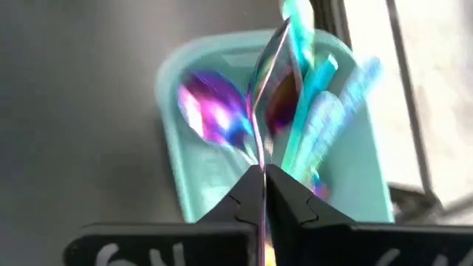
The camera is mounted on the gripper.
Question: What is the depth gap between the gripper fingertips and the iridescent spoon at (x=211, y=100), along the approach direction only?
[a] 6 inches [b] 3 inches
Answer: b

Question: Under 7 inches from my fingertips to the teal bin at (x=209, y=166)?
[a] Yes [b] No
Answer: a

Question: Do you need to move left to be aligned with the iridescent spoon at (x=211, y=100)?
[a] Yes [b] No
Answer: a

